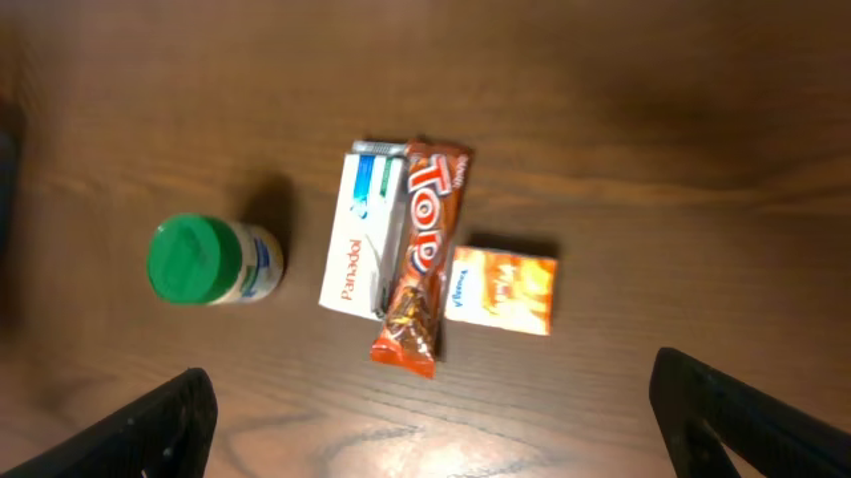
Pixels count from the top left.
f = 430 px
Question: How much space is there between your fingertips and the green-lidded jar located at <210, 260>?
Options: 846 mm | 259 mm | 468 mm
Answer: 259 mm

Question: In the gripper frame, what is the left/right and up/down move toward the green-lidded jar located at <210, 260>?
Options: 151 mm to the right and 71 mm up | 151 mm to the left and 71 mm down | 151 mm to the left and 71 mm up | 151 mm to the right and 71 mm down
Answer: 151 mm to the left and 71 mm down

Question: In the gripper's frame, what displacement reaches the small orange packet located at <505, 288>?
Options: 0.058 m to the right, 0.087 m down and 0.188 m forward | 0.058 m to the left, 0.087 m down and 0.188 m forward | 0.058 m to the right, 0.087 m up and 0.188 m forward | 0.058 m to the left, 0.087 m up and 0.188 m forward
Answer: 0.058 m to the right, 0.087 m down and 0.188 m forward

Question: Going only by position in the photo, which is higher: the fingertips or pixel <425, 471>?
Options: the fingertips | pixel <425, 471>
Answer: the fingertips

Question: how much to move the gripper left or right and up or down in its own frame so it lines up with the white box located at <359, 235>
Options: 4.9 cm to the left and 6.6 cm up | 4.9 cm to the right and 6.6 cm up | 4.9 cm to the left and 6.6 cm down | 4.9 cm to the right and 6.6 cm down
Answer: 4.9 cm to the left and 6.6 cm down

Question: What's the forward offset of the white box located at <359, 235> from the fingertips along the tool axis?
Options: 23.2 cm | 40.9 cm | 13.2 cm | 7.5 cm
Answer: 23.2 cm

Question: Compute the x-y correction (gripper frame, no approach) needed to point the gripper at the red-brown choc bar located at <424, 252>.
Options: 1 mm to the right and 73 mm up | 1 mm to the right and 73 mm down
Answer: 1 mm to the right and 73 mm down

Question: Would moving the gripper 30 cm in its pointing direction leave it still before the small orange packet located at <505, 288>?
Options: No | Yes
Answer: No

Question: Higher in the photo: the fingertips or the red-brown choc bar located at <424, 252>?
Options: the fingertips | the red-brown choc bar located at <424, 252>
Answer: the red-brown choc bar located at <424, 252>

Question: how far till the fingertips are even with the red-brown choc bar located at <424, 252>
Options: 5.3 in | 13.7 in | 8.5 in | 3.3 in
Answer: 8.5 in

